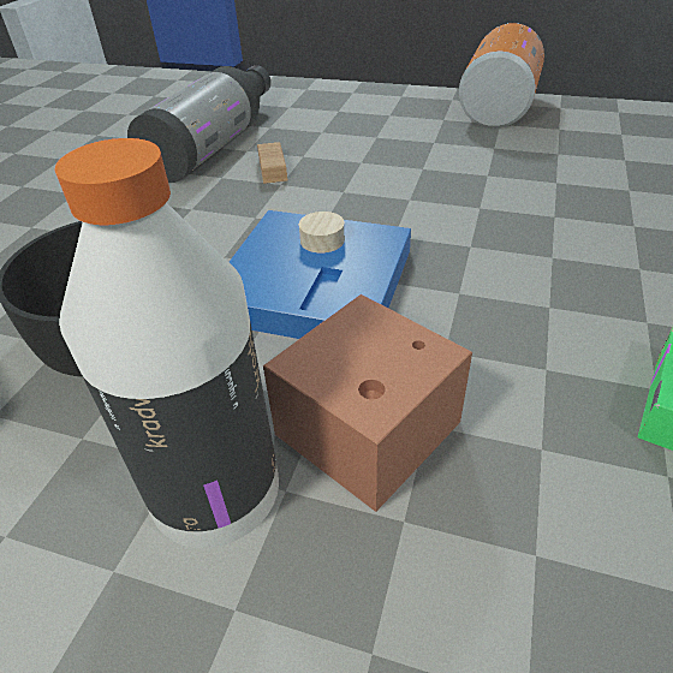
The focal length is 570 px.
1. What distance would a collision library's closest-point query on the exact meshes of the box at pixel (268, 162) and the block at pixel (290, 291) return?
Around 83 mm.
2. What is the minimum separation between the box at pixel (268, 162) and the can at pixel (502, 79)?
Around 192 mm.
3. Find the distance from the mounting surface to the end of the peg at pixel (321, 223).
Around 14 mm.
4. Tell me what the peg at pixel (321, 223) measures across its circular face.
Around 32 mm.
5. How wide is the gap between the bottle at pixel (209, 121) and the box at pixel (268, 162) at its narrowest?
Around 31 mm.
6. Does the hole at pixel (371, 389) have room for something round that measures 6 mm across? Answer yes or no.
Yes.
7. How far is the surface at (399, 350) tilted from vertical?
Around 90 degrees.
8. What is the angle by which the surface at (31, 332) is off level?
Around 88 degrees.
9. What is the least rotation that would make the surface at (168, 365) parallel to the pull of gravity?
Around 0 degrees.
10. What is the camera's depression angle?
Around 42 degrees.
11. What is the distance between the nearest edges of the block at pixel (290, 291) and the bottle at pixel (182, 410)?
Around 82 mm.
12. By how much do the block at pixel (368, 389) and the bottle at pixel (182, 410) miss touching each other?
Around 10 mm.
